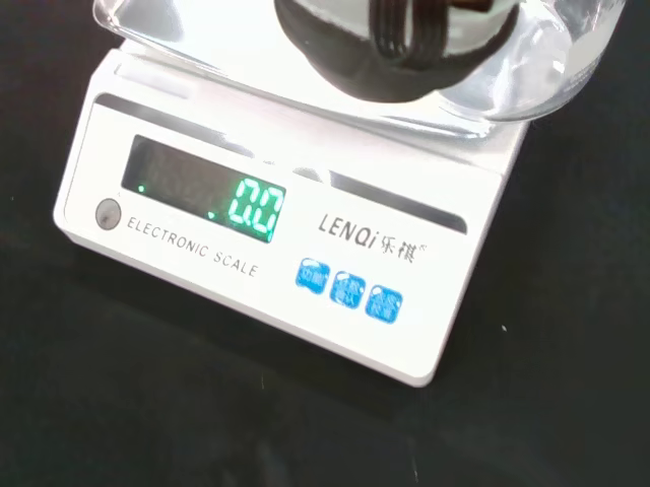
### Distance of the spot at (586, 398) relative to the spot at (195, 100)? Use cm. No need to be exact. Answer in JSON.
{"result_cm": 21}

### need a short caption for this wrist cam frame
An electronic scale on a dark surface, with clear and dark items at the top of the frame.

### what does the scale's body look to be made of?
White plastic, by the look of it

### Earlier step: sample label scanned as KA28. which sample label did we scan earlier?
KA28

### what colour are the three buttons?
The three buttons are blue.

